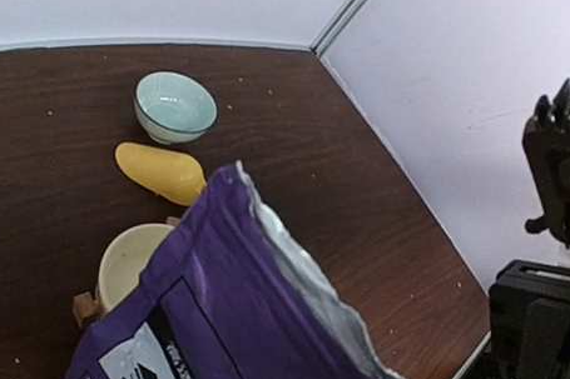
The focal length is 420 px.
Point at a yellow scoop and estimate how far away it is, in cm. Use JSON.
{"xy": [168, 173], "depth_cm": 46.1}
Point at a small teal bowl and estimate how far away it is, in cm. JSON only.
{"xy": [174, 108], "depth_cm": 52.1}
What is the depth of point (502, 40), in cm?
69.7
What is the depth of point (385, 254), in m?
0.669
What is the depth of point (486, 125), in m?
0.769
